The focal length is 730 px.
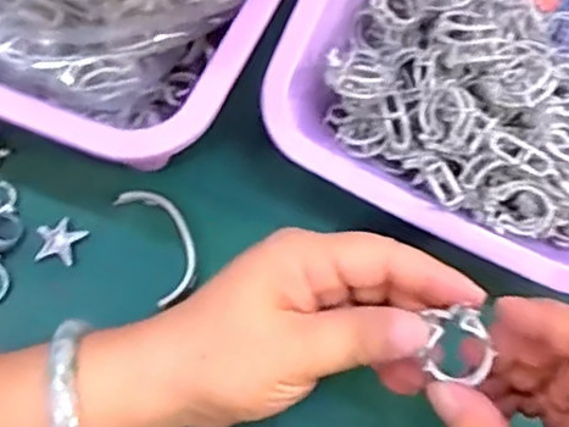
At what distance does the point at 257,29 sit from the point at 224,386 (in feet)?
0.54

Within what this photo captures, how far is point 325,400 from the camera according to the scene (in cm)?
34.2

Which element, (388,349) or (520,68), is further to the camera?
(520,68)

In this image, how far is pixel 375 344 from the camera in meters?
0.27

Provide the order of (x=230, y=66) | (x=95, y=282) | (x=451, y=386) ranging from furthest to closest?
(x=95, y=282)
(x=230, y=66)
(x=451, y=386)

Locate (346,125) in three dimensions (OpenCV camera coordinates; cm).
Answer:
(3.1, -4.4, 36.4)

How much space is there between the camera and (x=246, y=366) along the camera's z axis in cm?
26.3

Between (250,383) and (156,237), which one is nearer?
(250,383)

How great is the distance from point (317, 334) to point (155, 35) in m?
0.16

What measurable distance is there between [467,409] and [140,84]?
0.696ft

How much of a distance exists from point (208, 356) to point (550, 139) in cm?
17.4

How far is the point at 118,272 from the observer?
366 millimetres

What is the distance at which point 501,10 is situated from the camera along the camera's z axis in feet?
1.15

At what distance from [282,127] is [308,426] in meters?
0.14

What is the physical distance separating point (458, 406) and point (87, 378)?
0.14 meters

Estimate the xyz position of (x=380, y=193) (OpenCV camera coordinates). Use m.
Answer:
(0.045, -0.009, 0.341)

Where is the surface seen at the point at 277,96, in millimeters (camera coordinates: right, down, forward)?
(-3, -55, 346)

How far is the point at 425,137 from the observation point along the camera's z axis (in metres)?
0.34

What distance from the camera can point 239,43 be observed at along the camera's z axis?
13.03 inches

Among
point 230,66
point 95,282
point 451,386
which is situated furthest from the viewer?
point 95,282

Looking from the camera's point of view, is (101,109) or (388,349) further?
(101,109)

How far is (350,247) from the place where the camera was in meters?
0.28

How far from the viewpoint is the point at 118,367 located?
270 millimetres
